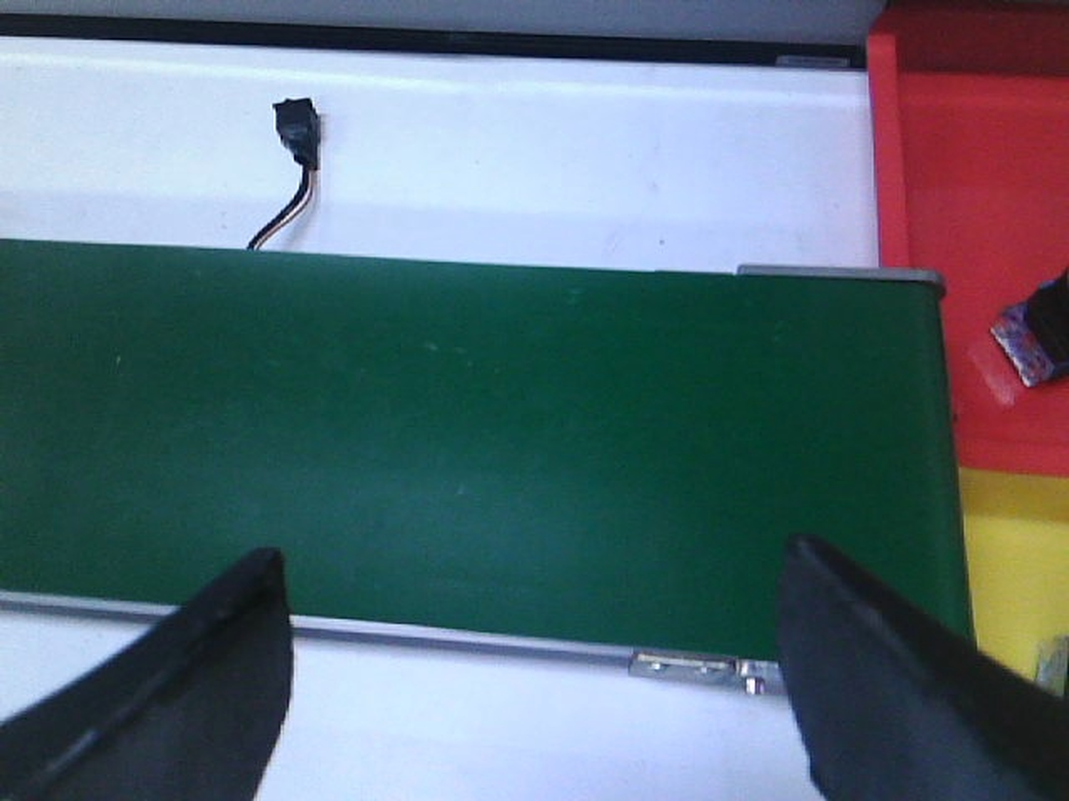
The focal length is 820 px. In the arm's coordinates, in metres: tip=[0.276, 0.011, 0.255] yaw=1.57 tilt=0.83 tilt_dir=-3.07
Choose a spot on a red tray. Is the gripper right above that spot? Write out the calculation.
Red tray: pixel (966, 75)
Spot straight below the gripper: (599, 729)
Offset right in the image: about 0.212 m
Offset up in the image: about 0.315 m
Image right, in the arm's axes = (cos(yaw), sin(yaw)) = (cos(1.57), sin(1.57)) = (0.001, 1.000)
Image up, in the arm's axes = (-sin(yaw), cos(yaw)) = (-1.000, 0.001)
Move = offset right * image right + offset up * image up = 0.212 * (0.001, 1.000) + 0.315 * (-1.000, 0.001) = (-0.315, 0.212) m
New position = tip + move = (0.276, 0.011) + (-0.315, 0.212) = (-0.039, 0.223) m
Length of the move = sqrt((-0.315)^2 + 0.212^2) = 0.380 m
Lined up (within 0.02 m)? 0.380 >= 0.02, so no
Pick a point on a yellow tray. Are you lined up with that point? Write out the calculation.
Yellow tray: pixel (1014, 513)
Spot straight below the gripper: (599, 729)
Offset right in the image: about 0.177 m
Offset up in the image: about 0.079 m
Image right, in the arm's axes = (cos(yaw), sin(yaw)) = (cos(1.57), sin(1.57)) = (0.001, 1.000)
Image up, in the arm's axes = (-sin(yaw), cos(yaw)) = (-1.000, 0.001)
Move = offset right * image right + offset up * image up = 0.177 * (0.001, 1.000) + 0.079 * (-1.000, 0.001) = (-0.079, 0.177) m
New position = tip + move = (0.276, 0.011) + (-0.079, 0.177) = (0.197, 0.188) m
Length of the move = sqrt((-0.079)^2 + 0.177^2) = 0.194 m
Lined up (within 0.02 m)? 0.194 >= 0.02, so no
